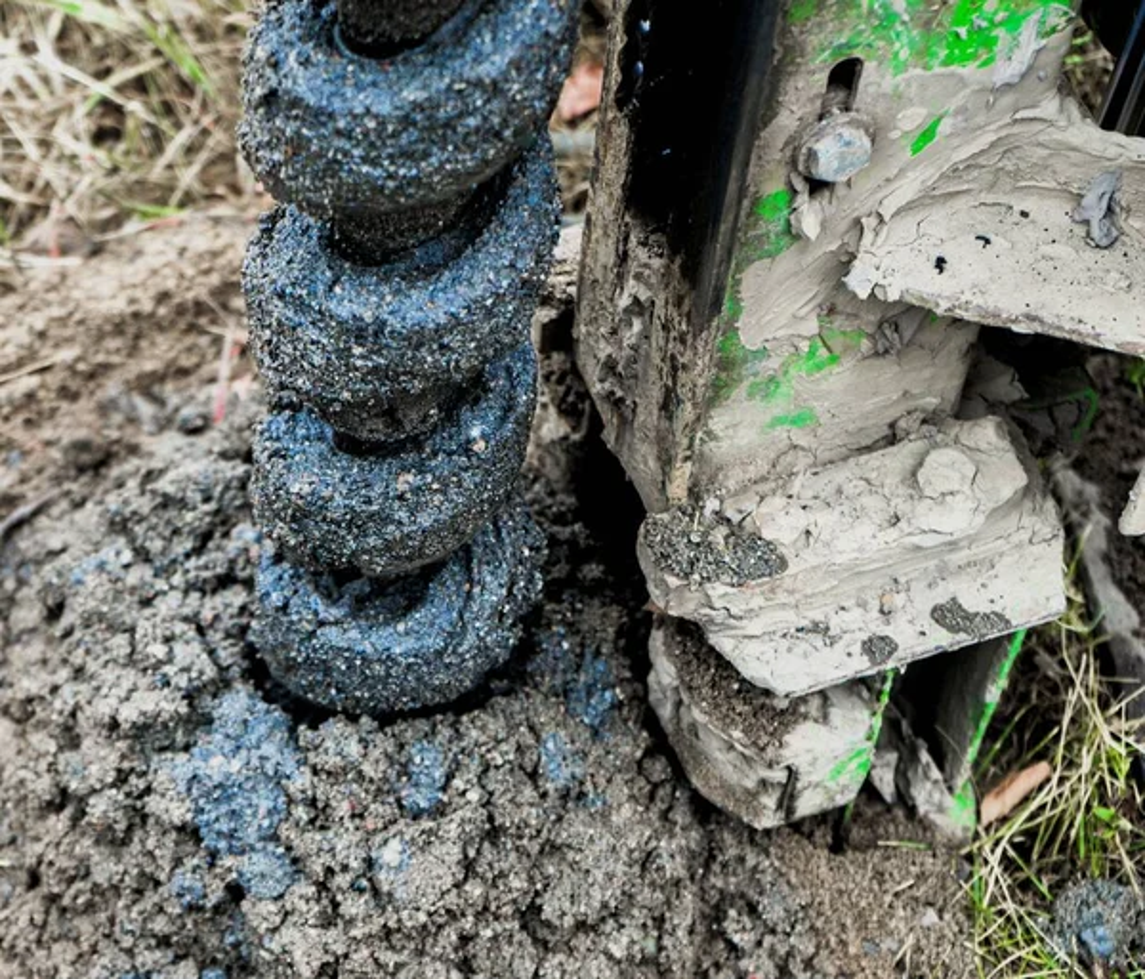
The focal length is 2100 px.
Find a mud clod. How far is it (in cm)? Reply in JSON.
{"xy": [710, 548], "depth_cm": 88.2}
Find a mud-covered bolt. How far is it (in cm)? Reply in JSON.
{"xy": [834, 149], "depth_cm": 78.2}
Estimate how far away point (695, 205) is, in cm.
81.8
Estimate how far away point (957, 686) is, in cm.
98.3
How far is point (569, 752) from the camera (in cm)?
94.0
